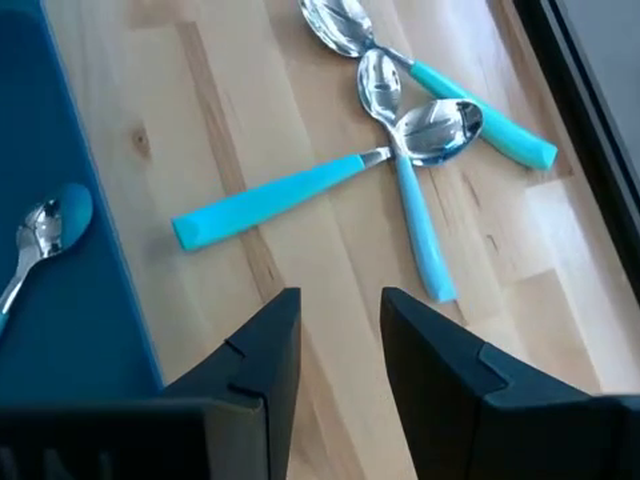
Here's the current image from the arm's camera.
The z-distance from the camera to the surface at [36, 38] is 22.7 centimeters.
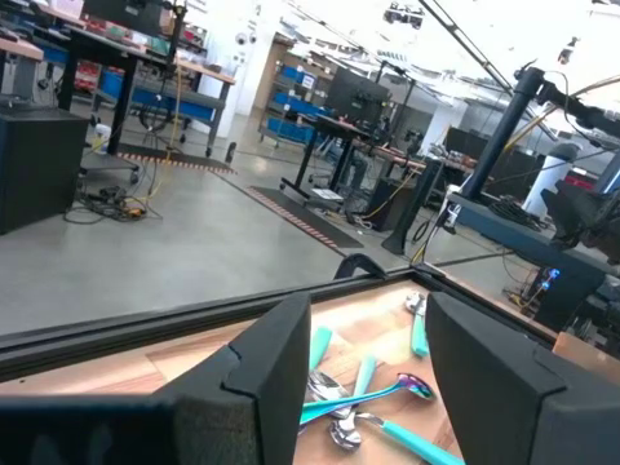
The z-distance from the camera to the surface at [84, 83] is 420.5 centimeters.
